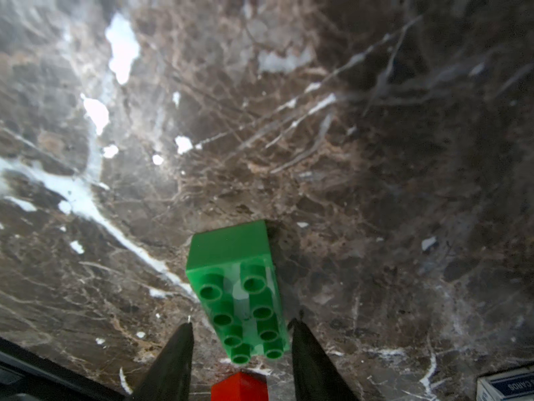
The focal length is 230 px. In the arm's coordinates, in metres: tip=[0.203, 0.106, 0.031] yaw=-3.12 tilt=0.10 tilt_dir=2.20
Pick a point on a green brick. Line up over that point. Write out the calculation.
Green brick: pixel (230, 250)
Going straight down, the gripper lands at: (239, 334)
Offset right in the image ≈ -0.003 m
Offset up in the image ≈ 0.036 m
Image right, in the arm's axes = (cos(yaw), sin(yaw)) = (cos(-3.12), sin(-3.12)) = (-1.000, -0.022)
Image up, in the arm's axes = (-sin(yaw), cos(yaw)) = (0.022, -1.000)
Move = offset right * image right + offset up * image up = -0.003 * (-1.000, -0.022) + 0.036 * (0.022, -1.000) = (0.004, -0.036) m
New position = tip + move = (0.203, 0.106) + (0.004, -0.036) = (0.207, 0.070) m
Distance to move = sqrt(0.004^2 + (-0.036)^2) = 0.036 m
Lined up to begin with (within 0.02 m)? 0.036 >= 0.02, so no
